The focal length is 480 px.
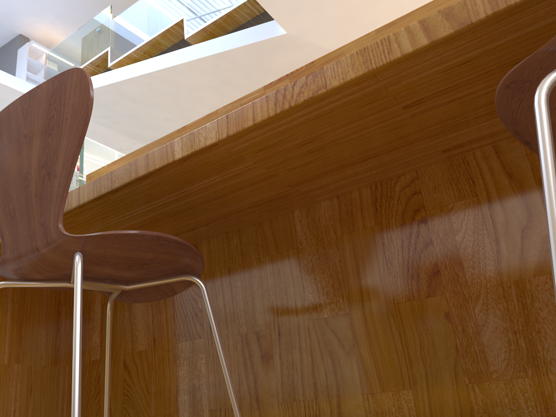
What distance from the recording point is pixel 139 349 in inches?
60.6

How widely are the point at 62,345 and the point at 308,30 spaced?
14.0ft

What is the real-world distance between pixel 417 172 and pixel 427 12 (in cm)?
46

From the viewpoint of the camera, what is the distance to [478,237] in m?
1.04

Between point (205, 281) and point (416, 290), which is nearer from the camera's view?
point (416, 290)

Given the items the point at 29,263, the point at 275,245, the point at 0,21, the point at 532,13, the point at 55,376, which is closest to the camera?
the point at 532,13

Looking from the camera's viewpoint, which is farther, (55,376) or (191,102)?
(191,102)

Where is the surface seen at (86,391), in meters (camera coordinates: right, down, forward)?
(-0.65, 0.62, 1.64)

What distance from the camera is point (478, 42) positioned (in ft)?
2.37

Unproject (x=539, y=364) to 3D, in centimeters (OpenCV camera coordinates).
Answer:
(50, 30, 93)

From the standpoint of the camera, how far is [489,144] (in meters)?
1.07

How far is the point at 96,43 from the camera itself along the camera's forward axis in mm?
7208

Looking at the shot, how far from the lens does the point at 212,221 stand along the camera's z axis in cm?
133

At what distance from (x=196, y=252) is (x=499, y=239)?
0.63 meters

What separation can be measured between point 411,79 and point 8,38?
1095 centimetres

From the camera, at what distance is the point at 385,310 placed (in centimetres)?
112

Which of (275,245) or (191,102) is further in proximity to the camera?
(191,102)

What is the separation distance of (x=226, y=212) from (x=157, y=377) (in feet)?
1.93

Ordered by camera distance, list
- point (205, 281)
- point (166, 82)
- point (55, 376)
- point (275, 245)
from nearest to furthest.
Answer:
point (275, 245), point (205, 281), point (55, 376), point (166, 82)

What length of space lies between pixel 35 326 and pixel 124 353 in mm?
297

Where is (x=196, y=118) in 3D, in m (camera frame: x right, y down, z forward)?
(-1.31, -1.44, 7.71)

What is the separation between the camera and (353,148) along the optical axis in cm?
101

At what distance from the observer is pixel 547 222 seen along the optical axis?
0.40 m
